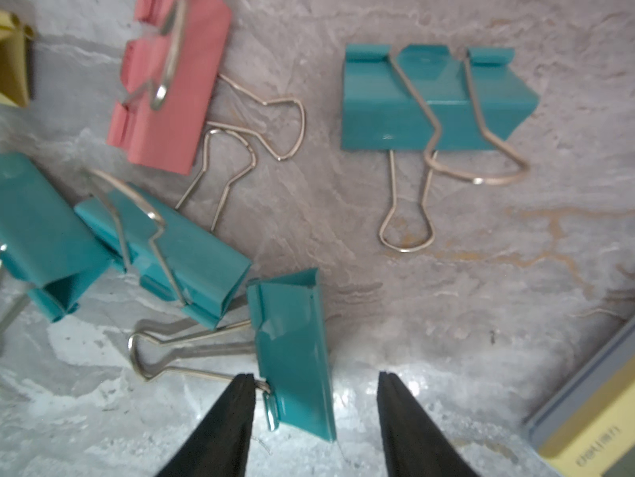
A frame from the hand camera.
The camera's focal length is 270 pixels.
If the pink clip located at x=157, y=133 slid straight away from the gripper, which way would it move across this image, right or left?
Left.
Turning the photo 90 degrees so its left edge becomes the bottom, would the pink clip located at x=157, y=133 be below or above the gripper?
Below.
